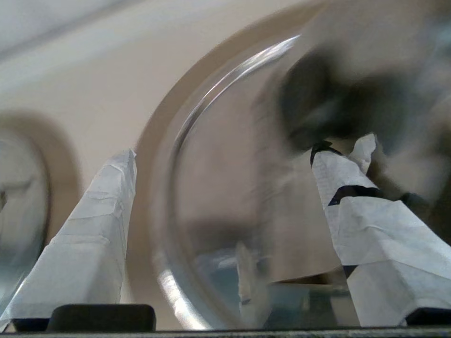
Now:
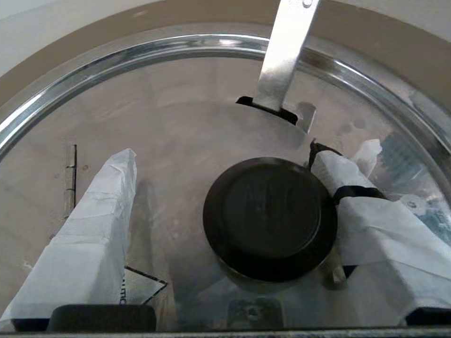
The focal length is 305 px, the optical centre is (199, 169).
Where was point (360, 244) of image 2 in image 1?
on the gripper
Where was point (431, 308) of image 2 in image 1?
on the gripper
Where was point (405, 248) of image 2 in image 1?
on the gripper
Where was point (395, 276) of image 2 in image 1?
on the gripper
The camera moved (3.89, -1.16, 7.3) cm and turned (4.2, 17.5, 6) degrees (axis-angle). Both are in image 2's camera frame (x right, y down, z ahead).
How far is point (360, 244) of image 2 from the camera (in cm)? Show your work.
Match in image 1: it moves with the camera, so can't triangulate
Depth ≈ 8.6 cm
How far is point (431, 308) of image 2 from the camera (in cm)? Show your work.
Match in image 1: it moves with the camera, so can't triangulate
Depth ≈ 6.1 cm
